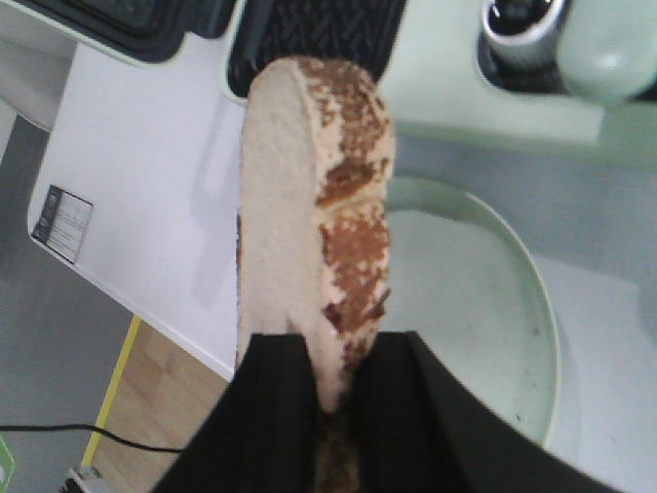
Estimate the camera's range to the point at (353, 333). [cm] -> 9 cm.
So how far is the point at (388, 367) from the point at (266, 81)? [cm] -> 7 cm.
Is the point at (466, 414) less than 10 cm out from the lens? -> Yep.
